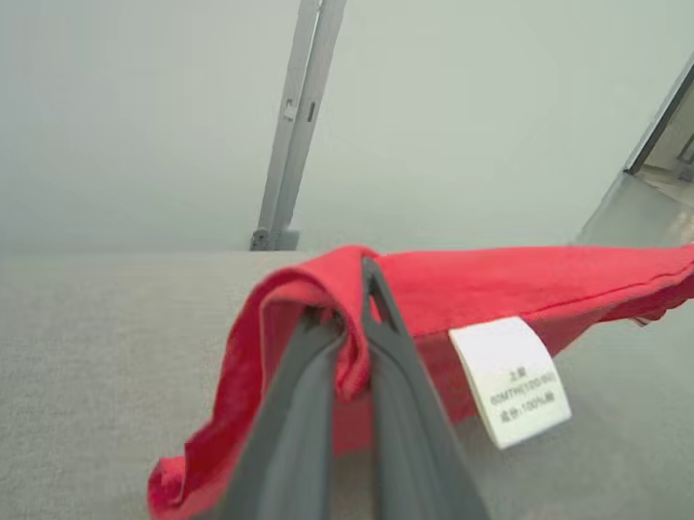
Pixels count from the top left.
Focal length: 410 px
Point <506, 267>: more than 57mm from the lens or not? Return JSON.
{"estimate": true}
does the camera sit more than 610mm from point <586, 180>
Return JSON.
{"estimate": true}
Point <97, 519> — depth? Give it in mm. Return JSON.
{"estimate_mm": 236}
